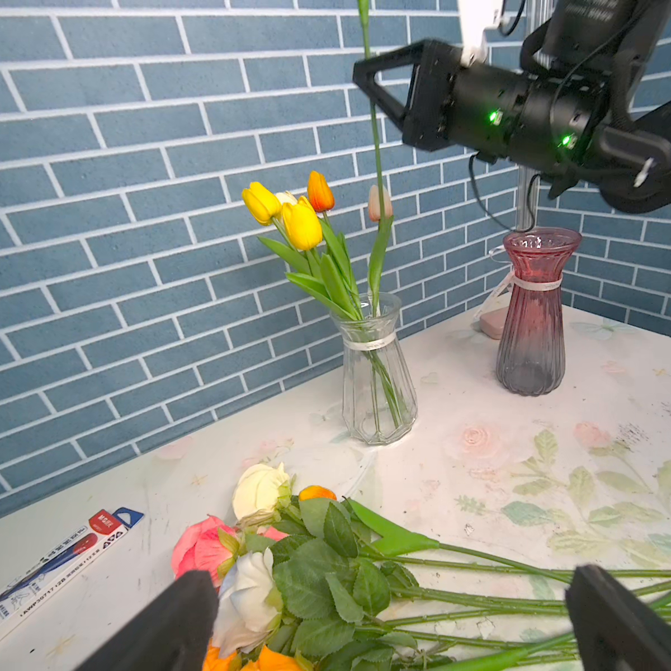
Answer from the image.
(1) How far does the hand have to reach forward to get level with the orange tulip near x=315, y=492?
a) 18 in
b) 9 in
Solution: b) 9 in
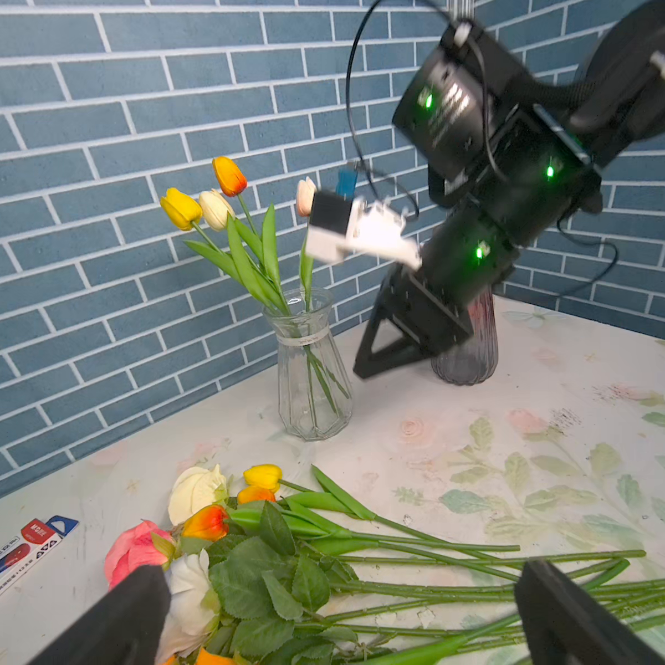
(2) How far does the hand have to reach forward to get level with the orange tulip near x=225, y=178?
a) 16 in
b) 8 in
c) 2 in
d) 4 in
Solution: a) 16 in
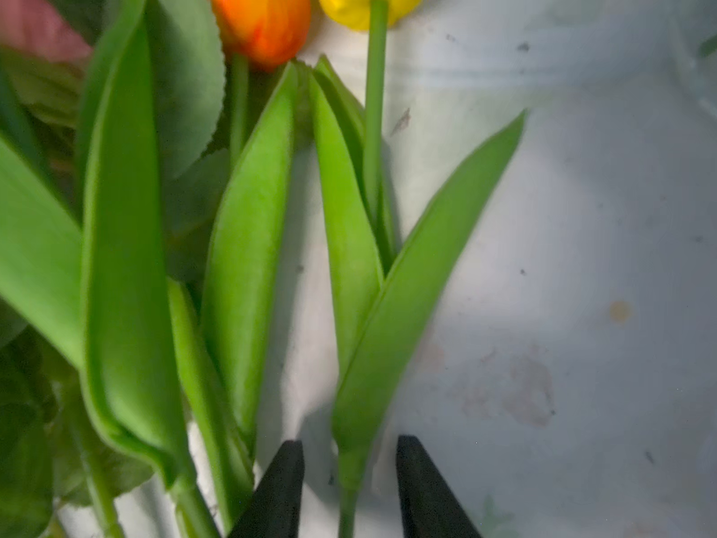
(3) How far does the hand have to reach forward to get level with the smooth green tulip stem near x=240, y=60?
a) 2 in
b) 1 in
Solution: b) 1 in
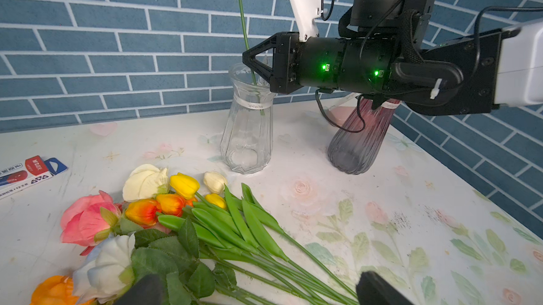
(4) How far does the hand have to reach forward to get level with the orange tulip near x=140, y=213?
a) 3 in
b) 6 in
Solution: b) 6 in
